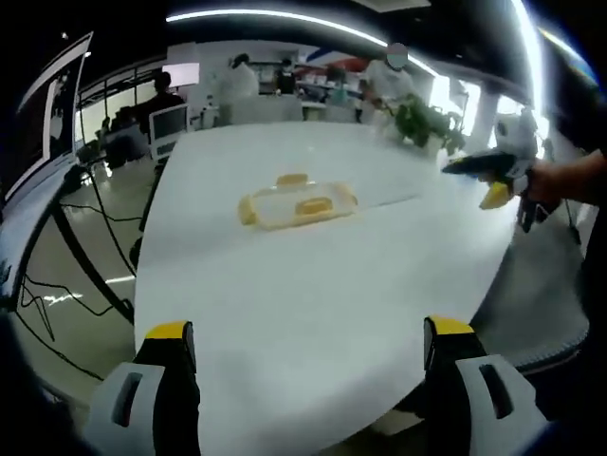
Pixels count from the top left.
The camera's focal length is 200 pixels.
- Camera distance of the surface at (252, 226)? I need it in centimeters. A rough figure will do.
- Looks like 29 centimeters.
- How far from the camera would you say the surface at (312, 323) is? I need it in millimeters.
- Close to 183 millimeters.
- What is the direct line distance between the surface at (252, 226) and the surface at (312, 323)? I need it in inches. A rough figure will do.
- About 7 inches apart.
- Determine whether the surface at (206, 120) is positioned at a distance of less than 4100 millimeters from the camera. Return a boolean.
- true
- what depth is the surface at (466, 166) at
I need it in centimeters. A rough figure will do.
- About 26 centimeters.
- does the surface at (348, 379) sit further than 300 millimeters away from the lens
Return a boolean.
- false
